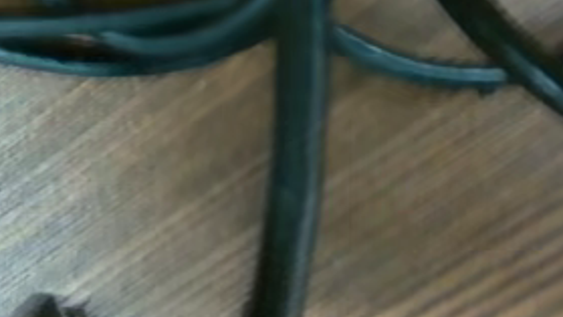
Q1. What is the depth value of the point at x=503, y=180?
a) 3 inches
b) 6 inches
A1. b)

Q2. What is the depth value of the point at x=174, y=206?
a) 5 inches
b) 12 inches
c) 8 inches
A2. a)

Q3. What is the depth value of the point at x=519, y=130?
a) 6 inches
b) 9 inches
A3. a)

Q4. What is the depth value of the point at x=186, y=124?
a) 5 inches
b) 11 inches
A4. a)

